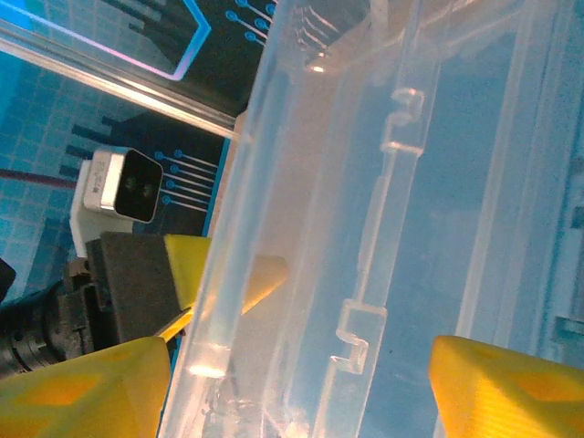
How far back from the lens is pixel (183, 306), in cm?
15.2 centimeters
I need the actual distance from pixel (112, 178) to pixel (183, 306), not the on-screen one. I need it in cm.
10.3 centimeters
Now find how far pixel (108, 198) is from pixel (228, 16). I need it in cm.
41.9 centimeters
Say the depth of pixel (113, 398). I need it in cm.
6.7 centimeters
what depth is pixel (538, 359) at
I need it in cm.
7.4 centimeters
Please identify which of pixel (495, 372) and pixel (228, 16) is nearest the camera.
Pixel (495, 372)
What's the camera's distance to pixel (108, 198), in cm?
20.7 centimeters
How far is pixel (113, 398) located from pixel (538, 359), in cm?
8.6 centimeters
